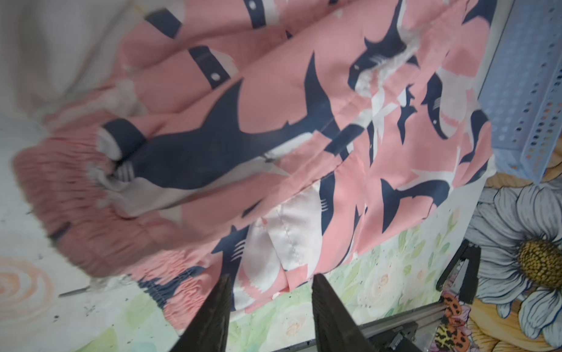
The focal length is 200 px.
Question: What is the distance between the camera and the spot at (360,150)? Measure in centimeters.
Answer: 21

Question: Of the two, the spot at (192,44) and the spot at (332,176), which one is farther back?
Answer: spot at (332,176)

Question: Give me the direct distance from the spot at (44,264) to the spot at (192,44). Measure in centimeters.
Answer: 16

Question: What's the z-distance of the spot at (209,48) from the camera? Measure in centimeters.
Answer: 12

